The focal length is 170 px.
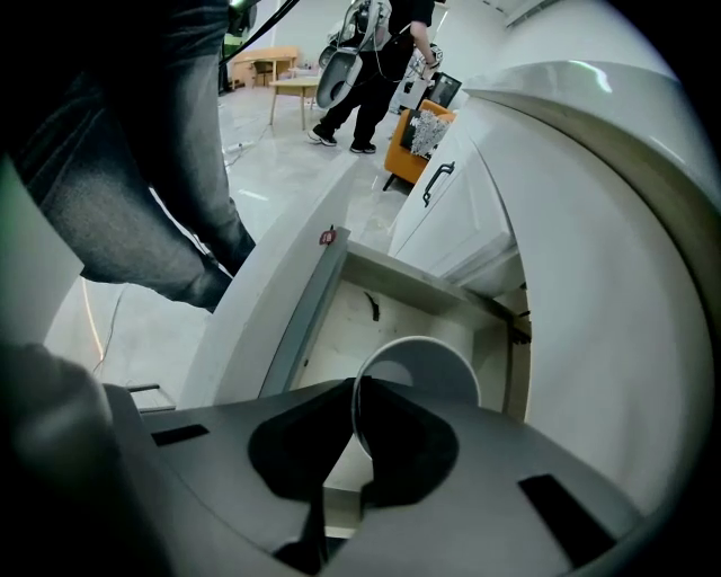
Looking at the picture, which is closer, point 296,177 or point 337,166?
point 337,166

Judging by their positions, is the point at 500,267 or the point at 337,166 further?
the point at 500,267

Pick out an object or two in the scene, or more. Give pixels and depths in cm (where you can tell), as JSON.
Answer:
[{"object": "black handle", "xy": [437, 178]}, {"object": "white cup", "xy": [434, 366], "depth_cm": 11.6}, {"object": "open drawer", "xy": [337, 328], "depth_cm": 18.7}]

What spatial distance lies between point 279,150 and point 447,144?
1445mm

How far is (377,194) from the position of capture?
1150 millimetres

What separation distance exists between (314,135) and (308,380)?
2.064m

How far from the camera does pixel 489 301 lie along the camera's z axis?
0.184 meters

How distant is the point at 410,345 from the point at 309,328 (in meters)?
0.073

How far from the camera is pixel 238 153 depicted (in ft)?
3.489

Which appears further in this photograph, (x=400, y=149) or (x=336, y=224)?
(x=400, y=149)

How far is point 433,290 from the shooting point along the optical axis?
17.3cm

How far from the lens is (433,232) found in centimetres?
31.9

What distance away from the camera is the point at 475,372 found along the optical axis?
191 millimetres

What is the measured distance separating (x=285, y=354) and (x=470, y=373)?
5.18 inches

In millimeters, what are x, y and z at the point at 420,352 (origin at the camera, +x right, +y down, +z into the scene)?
(45, 47, 115)

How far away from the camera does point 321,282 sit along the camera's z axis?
12.3 centimetres

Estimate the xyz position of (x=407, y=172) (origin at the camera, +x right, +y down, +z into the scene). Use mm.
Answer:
(322, -792, 993)

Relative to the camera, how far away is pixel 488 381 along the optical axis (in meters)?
0.168
